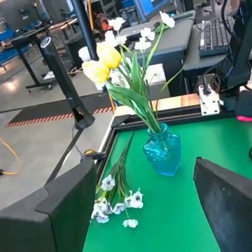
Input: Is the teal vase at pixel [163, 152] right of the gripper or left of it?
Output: Right
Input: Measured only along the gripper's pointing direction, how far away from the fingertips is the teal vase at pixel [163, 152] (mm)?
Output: 346 mm
